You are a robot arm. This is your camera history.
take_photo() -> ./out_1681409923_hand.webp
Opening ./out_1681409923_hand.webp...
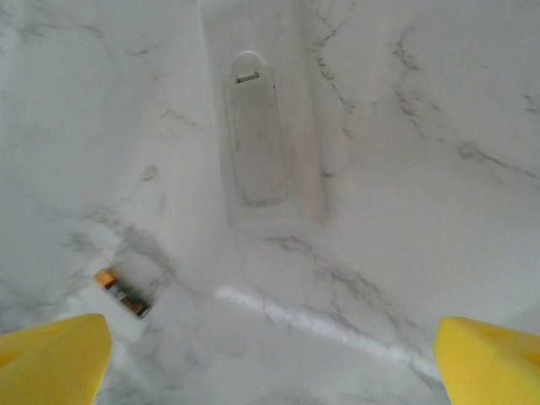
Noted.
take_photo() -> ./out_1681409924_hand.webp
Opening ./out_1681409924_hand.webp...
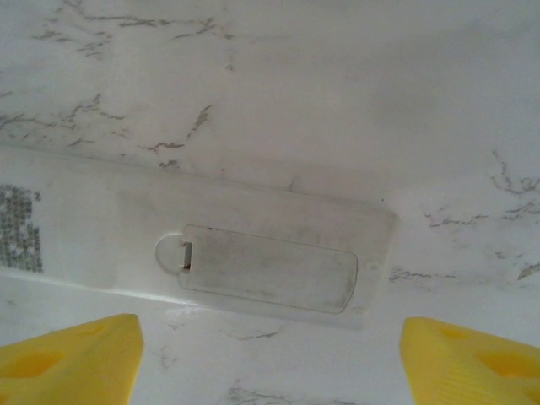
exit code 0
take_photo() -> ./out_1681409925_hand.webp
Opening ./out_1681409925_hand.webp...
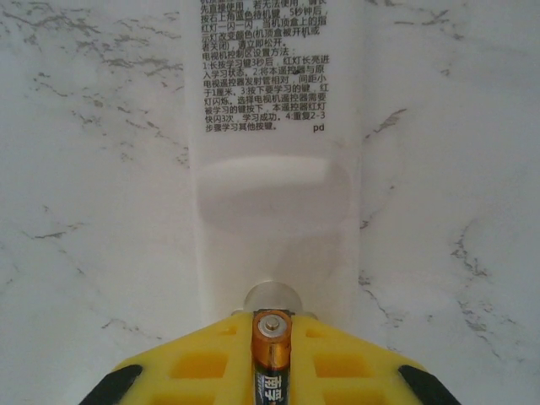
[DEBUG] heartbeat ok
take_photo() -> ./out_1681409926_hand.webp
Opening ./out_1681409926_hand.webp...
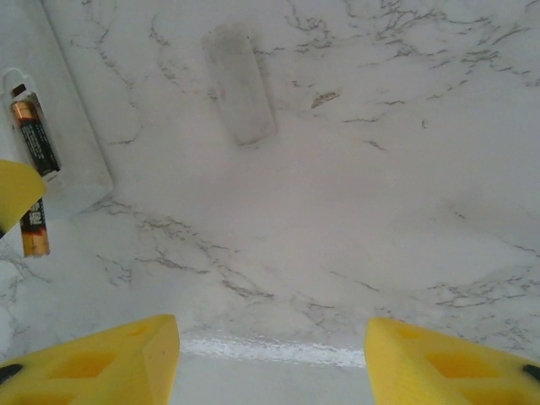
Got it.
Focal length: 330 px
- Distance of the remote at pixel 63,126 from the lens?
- approximately 0.182 metres
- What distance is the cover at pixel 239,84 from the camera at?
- approximately 0.168 metres
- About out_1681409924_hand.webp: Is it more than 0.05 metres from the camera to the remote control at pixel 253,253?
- yes
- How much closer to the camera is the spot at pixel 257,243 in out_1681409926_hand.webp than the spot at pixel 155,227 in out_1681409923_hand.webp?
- 0.027 metres
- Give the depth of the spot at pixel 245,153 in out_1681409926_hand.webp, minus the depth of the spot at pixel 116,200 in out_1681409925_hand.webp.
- 0.061 metres
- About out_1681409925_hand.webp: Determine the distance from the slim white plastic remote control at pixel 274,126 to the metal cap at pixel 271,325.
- approximately 0.050 metres
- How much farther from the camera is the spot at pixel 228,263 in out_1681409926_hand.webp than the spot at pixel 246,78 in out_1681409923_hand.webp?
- 0.032 metres
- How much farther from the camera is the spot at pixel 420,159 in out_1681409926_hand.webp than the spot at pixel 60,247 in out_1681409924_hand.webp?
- 0.040 metres
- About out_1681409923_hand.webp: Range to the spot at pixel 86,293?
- approximately 0.236 metres
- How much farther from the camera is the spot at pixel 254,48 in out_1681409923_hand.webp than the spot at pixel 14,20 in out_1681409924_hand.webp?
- 0.037 metres
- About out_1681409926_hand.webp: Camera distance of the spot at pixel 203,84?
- approximately 0.181 metres
